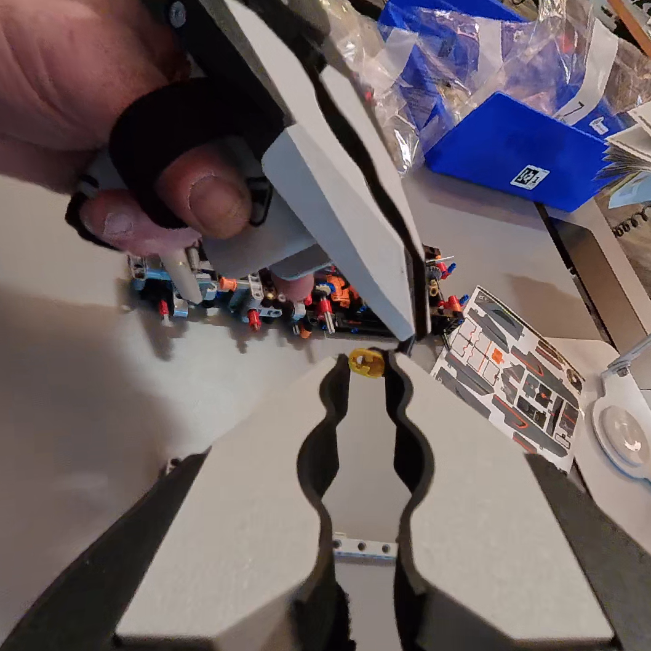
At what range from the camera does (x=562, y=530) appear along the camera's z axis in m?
0.07

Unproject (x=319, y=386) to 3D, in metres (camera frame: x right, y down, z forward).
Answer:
(-0.001, 0.015, 0.113)

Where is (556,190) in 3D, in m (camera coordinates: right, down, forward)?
(0.296, -0.162, 0.639)

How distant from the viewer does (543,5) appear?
0.47 m

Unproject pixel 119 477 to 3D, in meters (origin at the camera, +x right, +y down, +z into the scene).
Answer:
(-0.098, 0.076, 0.240)

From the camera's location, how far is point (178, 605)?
0.06 metres

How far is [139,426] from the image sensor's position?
259mm

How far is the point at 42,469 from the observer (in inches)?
8.99

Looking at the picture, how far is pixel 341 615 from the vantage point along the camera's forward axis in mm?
241

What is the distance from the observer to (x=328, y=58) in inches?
7.85

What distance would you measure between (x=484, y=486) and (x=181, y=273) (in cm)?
23.2

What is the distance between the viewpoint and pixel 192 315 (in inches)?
12.41

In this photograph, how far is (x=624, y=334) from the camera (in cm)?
57.4
